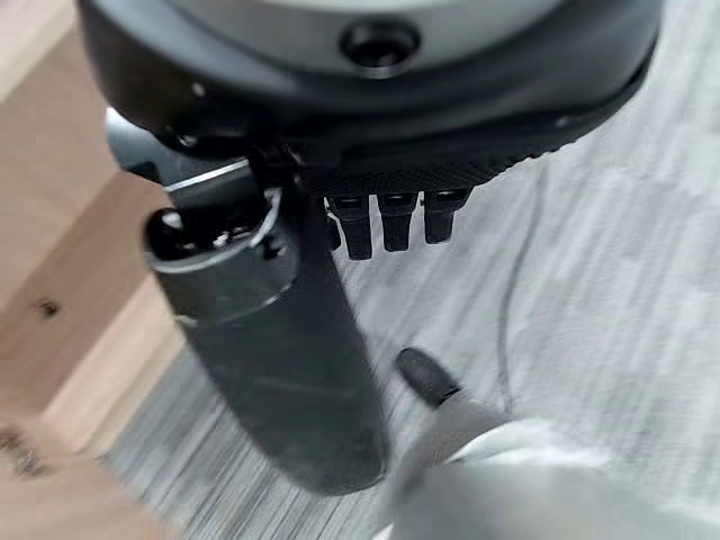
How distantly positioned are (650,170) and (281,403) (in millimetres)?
842

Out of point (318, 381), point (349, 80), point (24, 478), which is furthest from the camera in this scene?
point (24, 478)

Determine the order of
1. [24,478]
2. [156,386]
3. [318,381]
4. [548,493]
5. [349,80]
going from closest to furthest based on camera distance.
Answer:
[349,80] < [318,381] < [548,493] < [24,478] < [156,386]

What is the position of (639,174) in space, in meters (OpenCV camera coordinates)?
(0.530, -0.203, 0.646)

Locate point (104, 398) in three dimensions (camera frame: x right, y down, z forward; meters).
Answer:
(-0.440, 0.201, 0.586)

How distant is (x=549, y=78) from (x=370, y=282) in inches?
23.95

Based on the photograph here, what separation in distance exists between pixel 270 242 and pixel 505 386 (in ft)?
1.98

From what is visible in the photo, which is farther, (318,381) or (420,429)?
(420,429)

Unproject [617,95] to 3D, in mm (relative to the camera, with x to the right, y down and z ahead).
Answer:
(39, -28, 51)

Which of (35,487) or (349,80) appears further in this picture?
(35,487)

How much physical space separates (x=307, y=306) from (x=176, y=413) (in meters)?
0.69

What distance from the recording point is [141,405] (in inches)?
25.17

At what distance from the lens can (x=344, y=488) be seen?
9.5 cm

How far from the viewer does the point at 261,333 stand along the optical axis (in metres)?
0.06

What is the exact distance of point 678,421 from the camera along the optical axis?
530mm

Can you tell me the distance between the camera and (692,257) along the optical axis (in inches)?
23.33

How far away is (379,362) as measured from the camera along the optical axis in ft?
2.00

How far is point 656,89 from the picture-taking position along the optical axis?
27.32 inches

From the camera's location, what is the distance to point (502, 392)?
571 millimetres

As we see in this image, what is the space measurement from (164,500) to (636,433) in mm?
786

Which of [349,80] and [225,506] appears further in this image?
[225,506]

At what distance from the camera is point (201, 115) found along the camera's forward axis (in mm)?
49

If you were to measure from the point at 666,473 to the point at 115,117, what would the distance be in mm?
754
